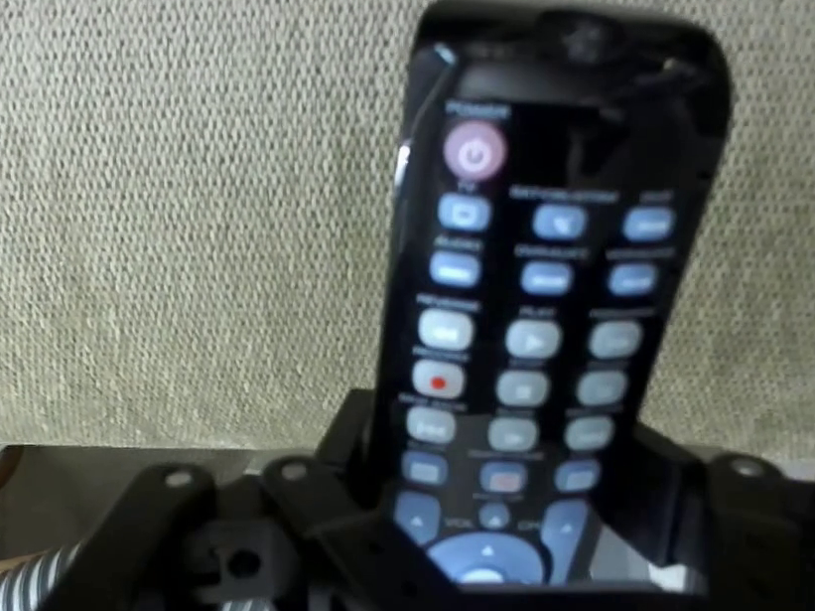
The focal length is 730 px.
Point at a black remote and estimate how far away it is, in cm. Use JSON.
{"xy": [533, 266], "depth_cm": 11.3}
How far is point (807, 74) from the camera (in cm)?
21.1
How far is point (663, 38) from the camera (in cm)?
10.4
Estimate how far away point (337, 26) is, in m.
0.219
